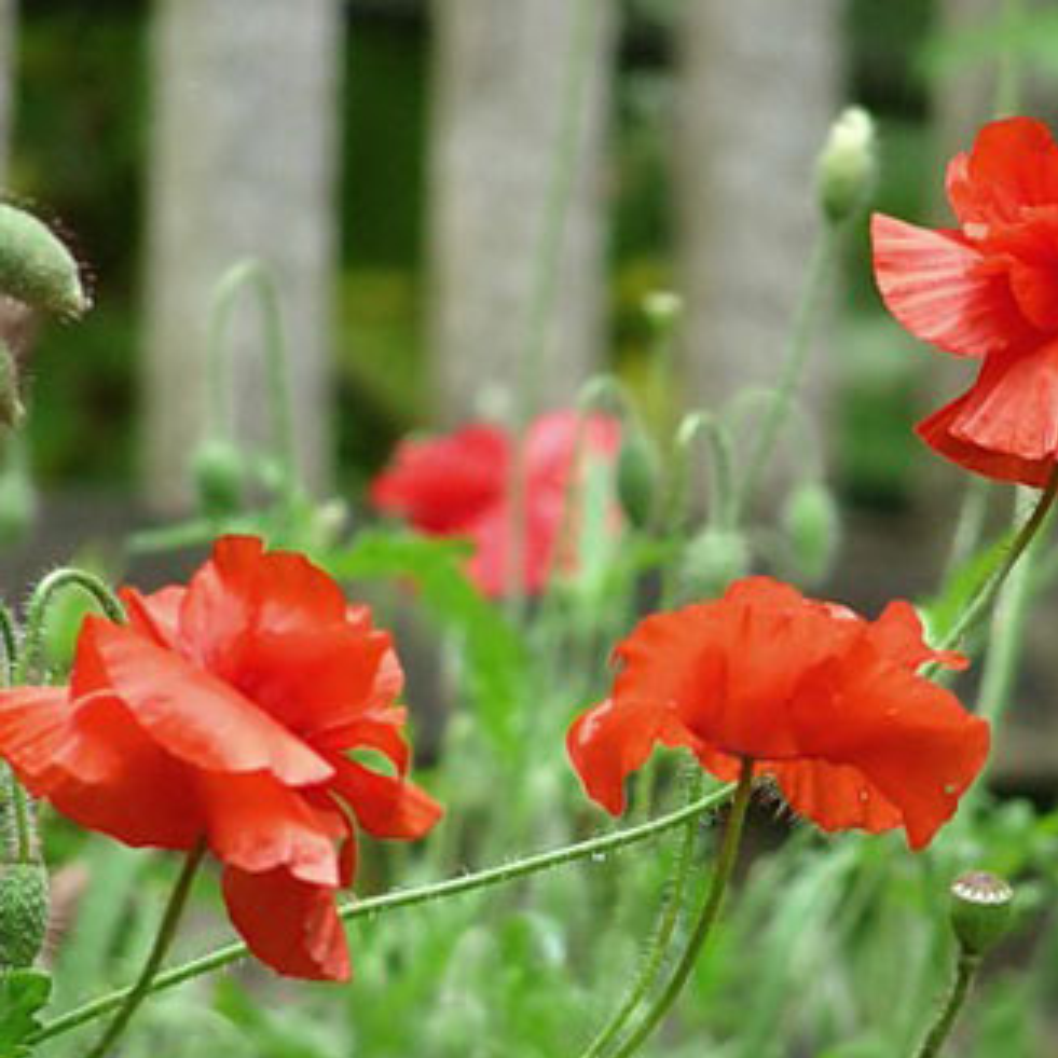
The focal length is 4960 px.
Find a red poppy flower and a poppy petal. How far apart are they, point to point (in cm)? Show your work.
Red poppy flower: at (791, 710), depth ≈ 84.6 cm
Poppy petal: at (943, 289), depth ≈ 87.3 cm
Gap in the image plane ≈ 7.9 cm
Depth gap = 87.3 − 84.6 = 2.7 cm
Total distance = √(gap in the image plane² + depth gap²) = √(7.9² + 2.7²) = 8.3 cm
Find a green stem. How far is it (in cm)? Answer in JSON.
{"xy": [402, 904], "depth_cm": 86.2}
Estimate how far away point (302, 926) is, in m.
0.820
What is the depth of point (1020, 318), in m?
0.876
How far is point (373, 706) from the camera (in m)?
0.841
